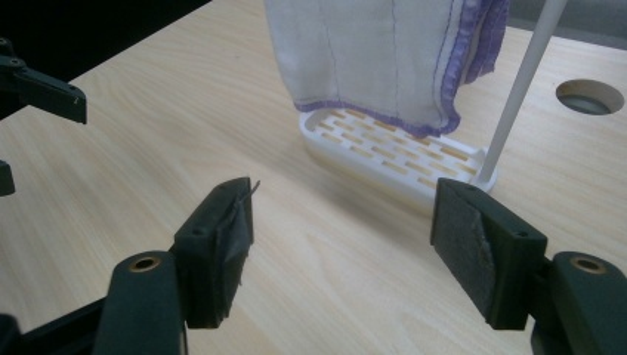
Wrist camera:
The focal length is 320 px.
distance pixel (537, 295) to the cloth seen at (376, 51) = 134 mm
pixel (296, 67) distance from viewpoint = 195 mm
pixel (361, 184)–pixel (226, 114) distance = 176 mm
